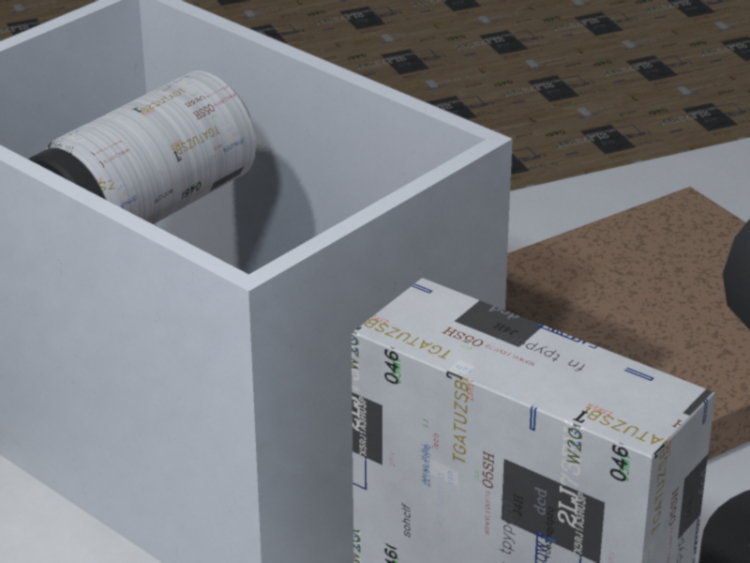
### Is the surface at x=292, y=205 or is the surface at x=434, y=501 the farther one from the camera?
The surface at x=292, y=205.

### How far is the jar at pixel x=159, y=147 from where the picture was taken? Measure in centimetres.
105.3 cm.

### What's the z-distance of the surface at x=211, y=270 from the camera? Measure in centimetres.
92.4 cm.

